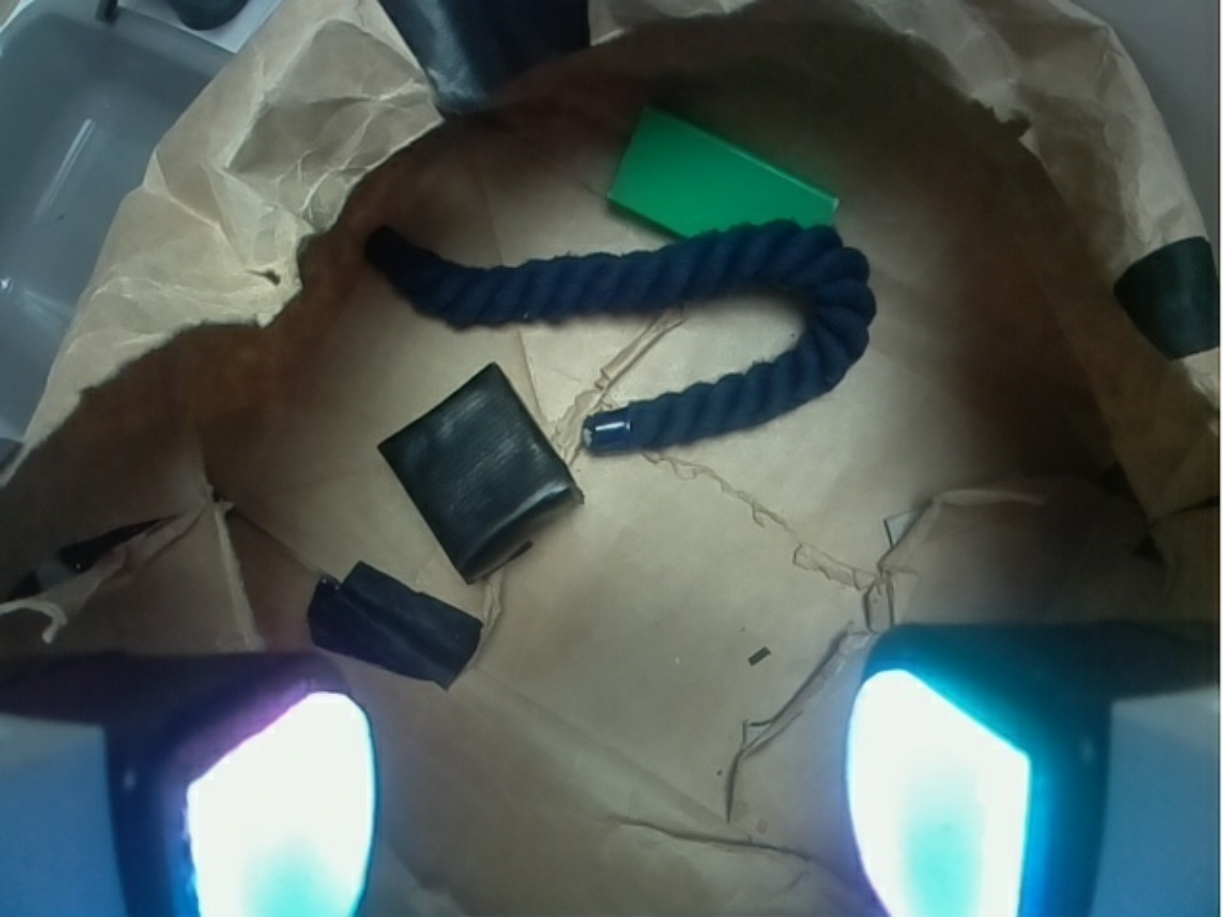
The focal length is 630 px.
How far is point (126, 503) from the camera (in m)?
0.12
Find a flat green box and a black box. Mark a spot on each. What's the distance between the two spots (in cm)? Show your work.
Flat green box: at (718, 182), depth ≈ 17.3 cm
Black box: at (480, 472), depth ≈ 17.3 cm
Difference in the image plane ≈ 10.5 cm
Depth difference = 17.3 - 17.3 = 0.0 cm
Distance = √(difference in the image plane² + depth difference²) = √(10.5² + 0.0²) = 10.5 cm
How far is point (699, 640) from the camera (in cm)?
19.8
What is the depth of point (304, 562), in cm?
20.2
